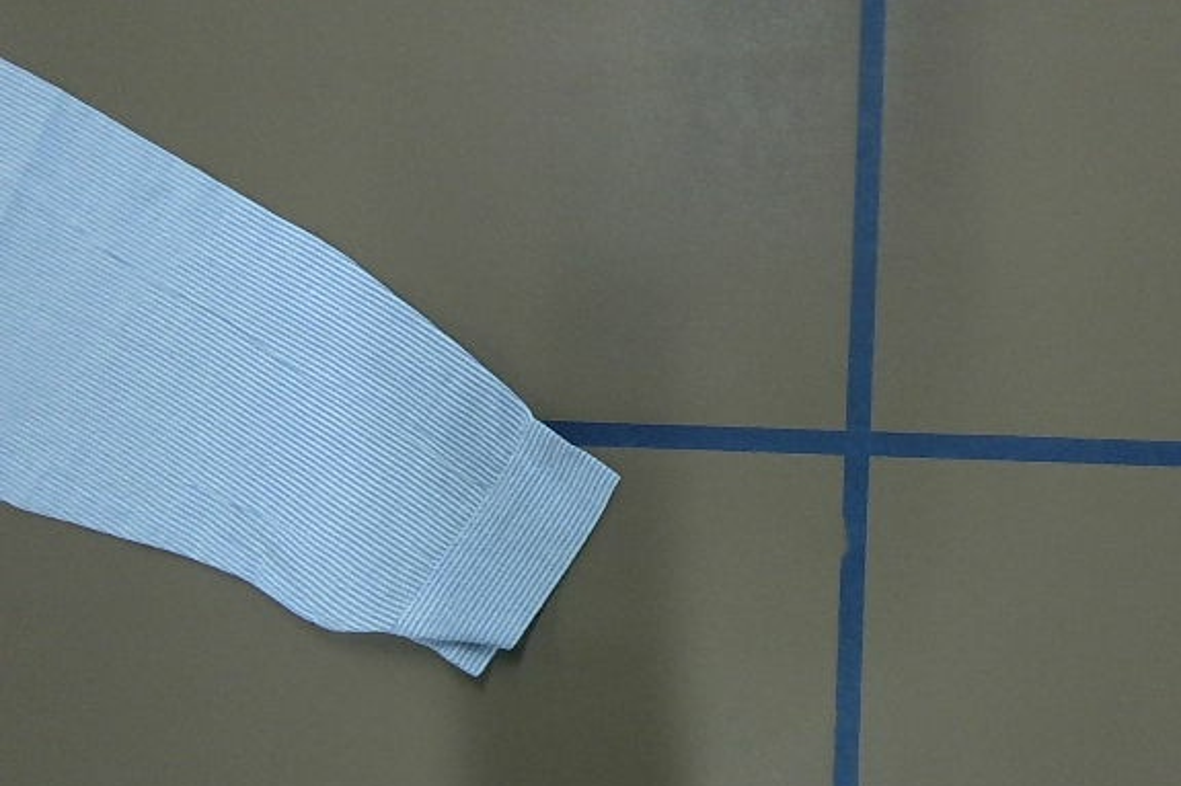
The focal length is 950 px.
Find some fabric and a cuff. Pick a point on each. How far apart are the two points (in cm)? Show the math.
Fabric: at (220, 399), depth ~ 40.5 cm
Cuff: at (504, 567), depth ~ 38.7 cm
Offset in the image plane ~ 14.3 cm
Depth offset = 40.5 - 38.7 = 1.8 cm
Straight-line distance = sqrt(offset in the image plane**2 + depth offset**2) = sqrt(14.3**2 + 1.8**2) = 14.4 cm
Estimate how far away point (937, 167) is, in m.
0.383
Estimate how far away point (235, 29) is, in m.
0.412
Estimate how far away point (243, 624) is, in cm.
40.2
